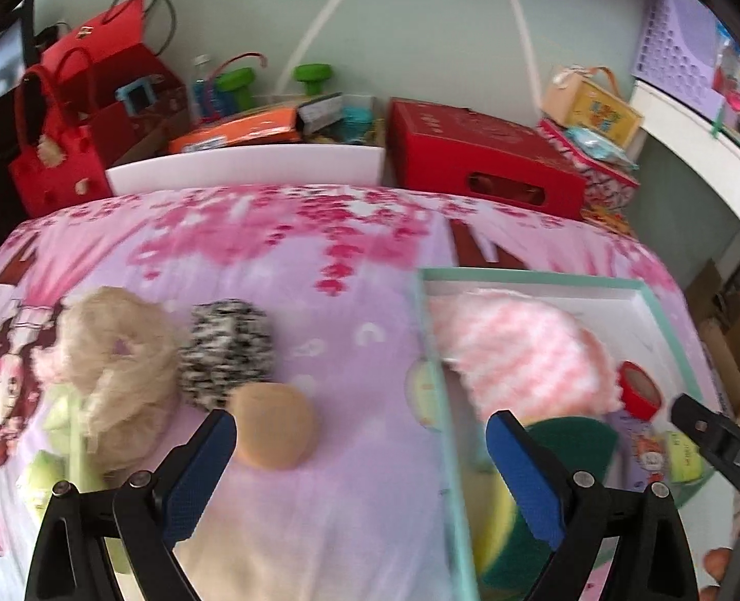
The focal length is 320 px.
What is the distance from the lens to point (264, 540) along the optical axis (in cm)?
12.9

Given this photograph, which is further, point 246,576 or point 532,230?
point 532,230

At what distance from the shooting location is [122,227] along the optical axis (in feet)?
0.93

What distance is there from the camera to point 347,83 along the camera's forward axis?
54.2 centimetres

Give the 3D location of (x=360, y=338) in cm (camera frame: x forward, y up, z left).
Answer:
(22.5, -2.8, 0.7)

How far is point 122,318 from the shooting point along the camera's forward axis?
0.488 feet

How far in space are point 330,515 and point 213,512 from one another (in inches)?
2.71

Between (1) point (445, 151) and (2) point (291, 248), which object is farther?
(1) point (445, 151)

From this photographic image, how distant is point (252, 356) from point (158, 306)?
0.277ft

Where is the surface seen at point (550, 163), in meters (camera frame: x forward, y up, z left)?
(0.434, 0.236, -0.304)

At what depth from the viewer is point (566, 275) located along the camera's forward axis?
25.6 cm

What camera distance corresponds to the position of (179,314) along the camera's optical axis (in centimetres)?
22.1

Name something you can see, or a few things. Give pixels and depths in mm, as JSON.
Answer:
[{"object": "black-and-white fuzzy scrunchie", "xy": [227, 352], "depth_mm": 167}, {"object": "teal-rimmed tray", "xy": [440, 386], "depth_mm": 176}, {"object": "tan round puff", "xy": [273, 427], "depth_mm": 146}, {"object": "beige fluffy scrunchie", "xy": [114, 368], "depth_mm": 128}, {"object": "pink floral sheet", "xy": [340, 301], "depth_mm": 245}]

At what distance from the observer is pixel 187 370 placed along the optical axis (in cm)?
16.2

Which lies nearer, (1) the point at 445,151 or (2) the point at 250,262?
(2) the point at 250,262

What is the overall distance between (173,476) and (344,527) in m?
0.12

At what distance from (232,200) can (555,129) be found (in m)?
0.64

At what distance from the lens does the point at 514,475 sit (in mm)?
80
